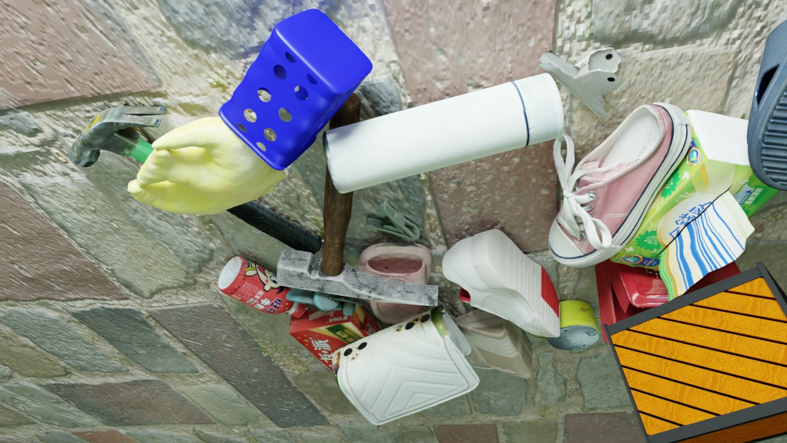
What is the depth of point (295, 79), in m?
0.48
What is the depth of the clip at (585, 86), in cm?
54.8
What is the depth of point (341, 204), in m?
0.66
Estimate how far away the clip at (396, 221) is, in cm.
74.7
